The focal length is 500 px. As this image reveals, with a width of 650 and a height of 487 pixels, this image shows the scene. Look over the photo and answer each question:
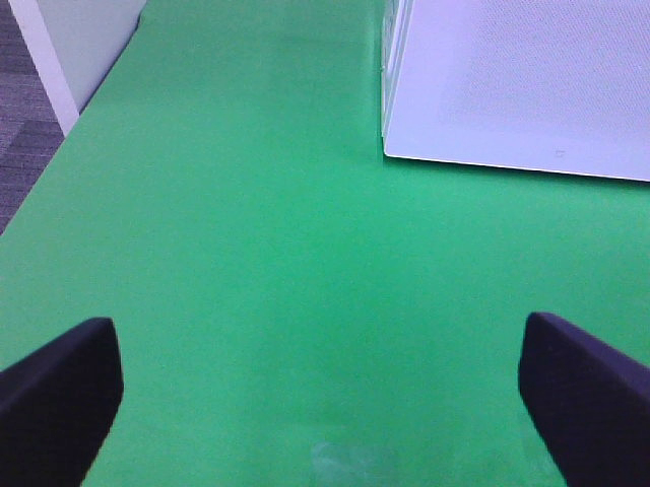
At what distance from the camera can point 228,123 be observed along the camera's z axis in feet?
1.967

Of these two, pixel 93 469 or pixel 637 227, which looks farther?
pixel 637 227

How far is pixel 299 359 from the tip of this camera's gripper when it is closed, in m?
0.286

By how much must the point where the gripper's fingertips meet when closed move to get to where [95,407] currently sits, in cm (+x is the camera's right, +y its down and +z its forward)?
(-4.8, 0.8, -1.3)

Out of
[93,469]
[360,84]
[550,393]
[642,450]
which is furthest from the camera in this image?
[360,84]

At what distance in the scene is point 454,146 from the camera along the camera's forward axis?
533 mm

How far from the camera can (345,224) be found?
496 millimetres

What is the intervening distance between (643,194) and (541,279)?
0.615ft

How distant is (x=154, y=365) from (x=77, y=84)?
386 mm

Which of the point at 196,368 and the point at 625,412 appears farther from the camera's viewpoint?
the point at 196,368

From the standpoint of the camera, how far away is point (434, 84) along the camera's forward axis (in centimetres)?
47.0

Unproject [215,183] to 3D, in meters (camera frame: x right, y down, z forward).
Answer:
(-0.113, -0.040, 0.528)

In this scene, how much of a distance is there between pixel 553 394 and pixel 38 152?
86.94 inches

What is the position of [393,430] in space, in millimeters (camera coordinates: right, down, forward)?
(50, 150, 360)

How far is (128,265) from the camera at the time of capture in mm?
452

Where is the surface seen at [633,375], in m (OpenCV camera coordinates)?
(0.054, 0.027, 0.089)

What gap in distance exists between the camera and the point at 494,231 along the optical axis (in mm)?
496

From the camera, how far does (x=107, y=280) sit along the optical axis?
44.0cm

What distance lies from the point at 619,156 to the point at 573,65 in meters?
0.133

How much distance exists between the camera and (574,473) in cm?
10.2

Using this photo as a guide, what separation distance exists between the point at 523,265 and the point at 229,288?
272 millimetres

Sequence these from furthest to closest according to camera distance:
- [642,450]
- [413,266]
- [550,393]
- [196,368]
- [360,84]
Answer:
[360,84], [413,266], [196,368], [550,393], [642,450]

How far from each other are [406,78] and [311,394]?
0.295m

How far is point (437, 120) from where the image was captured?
19.93 inches

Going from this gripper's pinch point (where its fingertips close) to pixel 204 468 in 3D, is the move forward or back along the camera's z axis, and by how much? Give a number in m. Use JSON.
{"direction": "forward", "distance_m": 0.219}

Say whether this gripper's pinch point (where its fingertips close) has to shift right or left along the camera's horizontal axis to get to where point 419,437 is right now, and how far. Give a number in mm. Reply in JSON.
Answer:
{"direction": "right", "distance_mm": 69}

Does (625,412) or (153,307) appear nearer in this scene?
(625,412)
